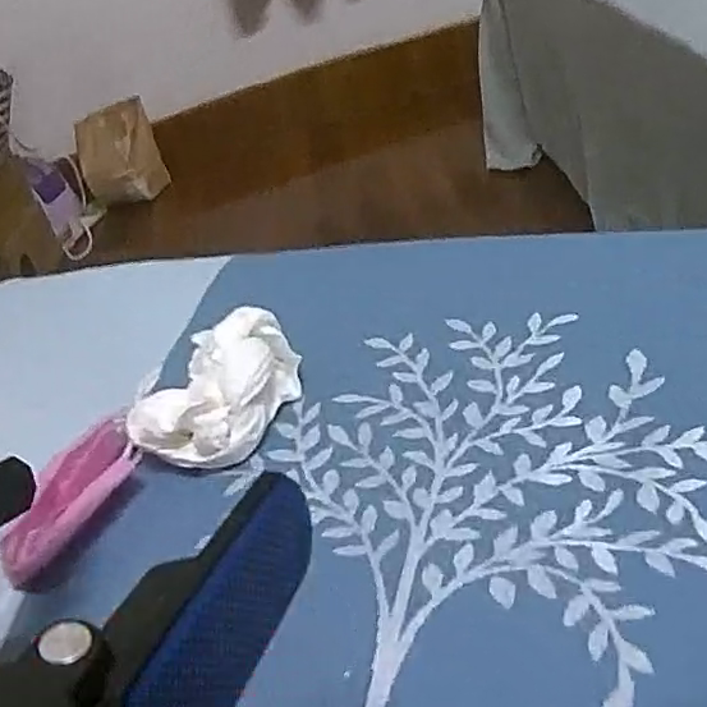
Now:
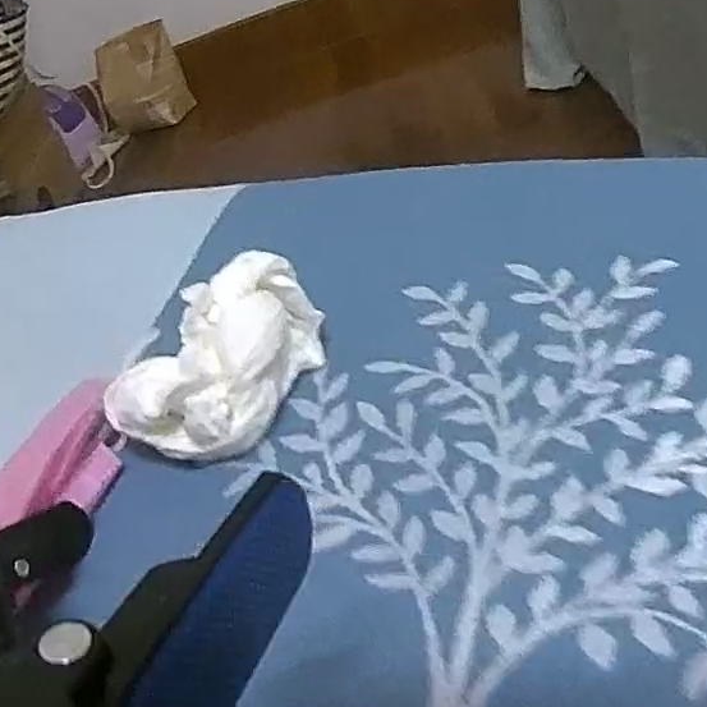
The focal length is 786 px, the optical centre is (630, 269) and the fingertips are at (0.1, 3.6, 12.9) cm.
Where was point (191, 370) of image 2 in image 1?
[198, 397]
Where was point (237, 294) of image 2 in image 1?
[234, 339]
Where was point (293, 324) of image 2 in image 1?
[277, 365]
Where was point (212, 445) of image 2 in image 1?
[214, 455]
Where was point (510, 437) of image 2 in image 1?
[444, 447]
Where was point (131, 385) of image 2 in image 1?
[149, 408]
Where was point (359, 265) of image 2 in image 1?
[329, 320]
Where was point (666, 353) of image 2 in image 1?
[565, 384]
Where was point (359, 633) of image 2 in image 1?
[325, 585]
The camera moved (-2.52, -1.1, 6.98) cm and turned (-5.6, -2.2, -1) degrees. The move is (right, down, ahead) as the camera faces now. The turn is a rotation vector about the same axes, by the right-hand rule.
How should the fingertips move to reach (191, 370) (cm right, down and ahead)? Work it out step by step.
Match in image 1: (198, 397)
Lens distortion: too large to triangulate
Depth by eye ≈ 21.2 cm
Right of the camera ≈ -13.4 cm
Down from the camera ≈ 3.1 cm
From the fingertips = (right, down, depth) − fingertips = (-13.4, 3.1, 21.2) − (0.1, 3.6, 12.9) = (-13.5, -0.5, 8.3) cm
Would the fingertips close on that exact spot? no
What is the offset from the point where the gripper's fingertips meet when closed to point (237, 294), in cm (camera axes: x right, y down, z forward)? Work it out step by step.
Match in image 1: (234, 339)
Lens distortion: too large to triangulate
Depth by eye ≈ 22.4 cm
Right of the camera ≈ -12.3 cm
Down from the camera ≈ 0.8 cm
From the fingertips = (right, down, depth) − fingertips = (-12.3, 0.8, 22.4) − (0.1, 3.6, 12.9) = (-12.4, -2.8, 9.5) cm
Would the fingertips close on that exact spot? no
